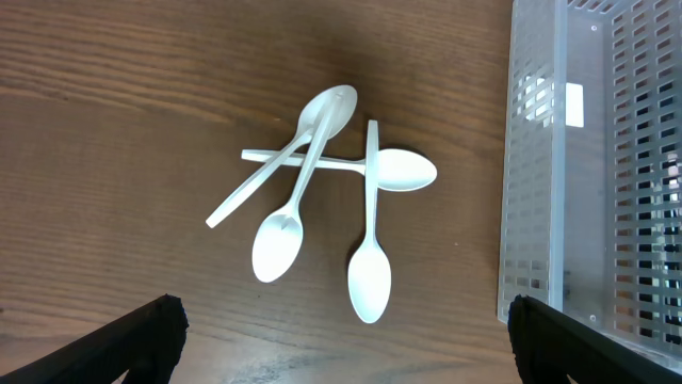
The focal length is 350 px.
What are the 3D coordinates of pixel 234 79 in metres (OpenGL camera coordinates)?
(-0.097, 0.102, -0.310)

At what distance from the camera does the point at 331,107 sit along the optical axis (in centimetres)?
30.0

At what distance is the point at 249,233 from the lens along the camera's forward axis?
291 mm

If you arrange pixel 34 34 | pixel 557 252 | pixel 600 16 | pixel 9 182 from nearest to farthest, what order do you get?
pixel 557 252 → pixel 9 182 → pixel 34 34 → pixel 600 16

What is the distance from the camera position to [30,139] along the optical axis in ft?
0.93

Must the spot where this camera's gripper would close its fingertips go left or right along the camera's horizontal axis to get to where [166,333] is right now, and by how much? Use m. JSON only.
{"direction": "left", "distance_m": 0.044}

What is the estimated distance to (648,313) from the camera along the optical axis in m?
0.28

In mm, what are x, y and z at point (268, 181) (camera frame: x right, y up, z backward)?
(-64, 9, -299)

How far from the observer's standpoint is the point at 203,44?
31.3cm

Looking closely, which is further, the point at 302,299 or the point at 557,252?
the point at 302,299

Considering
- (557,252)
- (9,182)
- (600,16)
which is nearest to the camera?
(557,252)

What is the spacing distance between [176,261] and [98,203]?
0.08 metres

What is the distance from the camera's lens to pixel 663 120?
0.29 m

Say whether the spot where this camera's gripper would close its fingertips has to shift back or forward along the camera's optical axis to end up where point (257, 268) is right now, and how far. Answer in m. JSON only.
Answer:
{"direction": "forward", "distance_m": 0.187}

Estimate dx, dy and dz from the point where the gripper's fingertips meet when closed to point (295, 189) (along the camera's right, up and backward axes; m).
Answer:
(-0.038, 0.036, -0.195)

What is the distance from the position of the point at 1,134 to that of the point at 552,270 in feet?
1.43

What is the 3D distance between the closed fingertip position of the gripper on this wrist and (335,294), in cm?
20.1

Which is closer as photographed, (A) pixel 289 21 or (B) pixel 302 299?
(B) pixel 302 299

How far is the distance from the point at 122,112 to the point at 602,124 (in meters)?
0.45

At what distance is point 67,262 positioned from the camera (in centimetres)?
27.3

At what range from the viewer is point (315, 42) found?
0.32m

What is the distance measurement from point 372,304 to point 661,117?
0.945 feet

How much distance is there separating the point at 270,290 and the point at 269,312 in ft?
0.06

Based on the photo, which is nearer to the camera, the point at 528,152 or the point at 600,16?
the point at 528,152

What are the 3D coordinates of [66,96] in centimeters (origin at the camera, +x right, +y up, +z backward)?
(-23.7, 8.2, -29.3)

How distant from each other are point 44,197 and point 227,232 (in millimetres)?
150

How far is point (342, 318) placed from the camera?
0.29 metres
